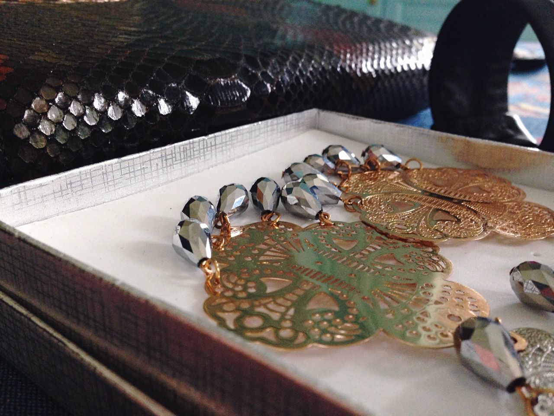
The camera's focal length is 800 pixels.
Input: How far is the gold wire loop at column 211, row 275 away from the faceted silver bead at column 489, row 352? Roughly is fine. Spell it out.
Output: forty-six millimetres
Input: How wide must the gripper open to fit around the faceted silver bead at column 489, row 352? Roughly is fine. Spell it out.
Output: seven millimetres
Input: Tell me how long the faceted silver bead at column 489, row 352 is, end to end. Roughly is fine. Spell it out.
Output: twelve millimetres
